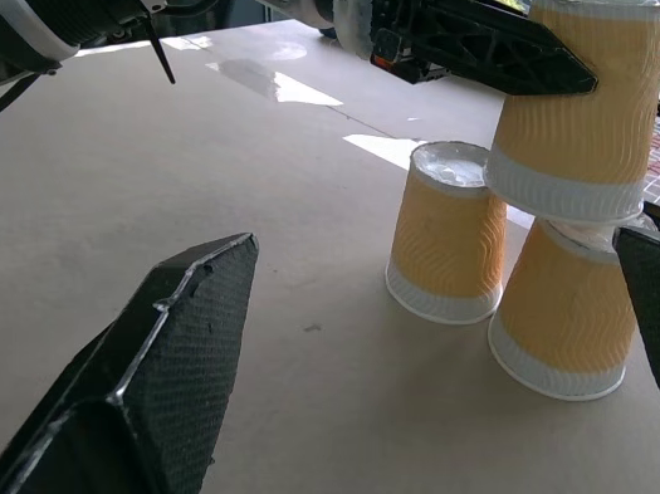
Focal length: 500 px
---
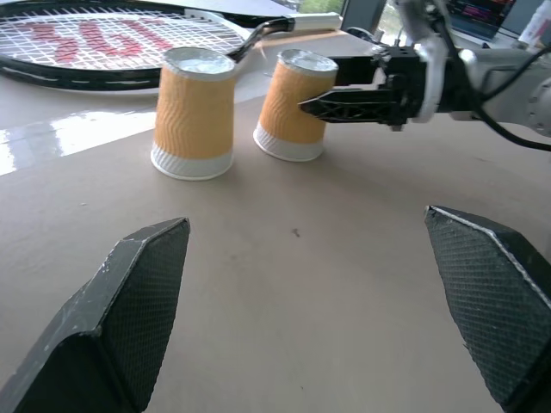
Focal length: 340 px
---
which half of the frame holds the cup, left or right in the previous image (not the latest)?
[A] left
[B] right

[B]

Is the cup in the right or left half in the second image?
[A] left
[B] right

[A]

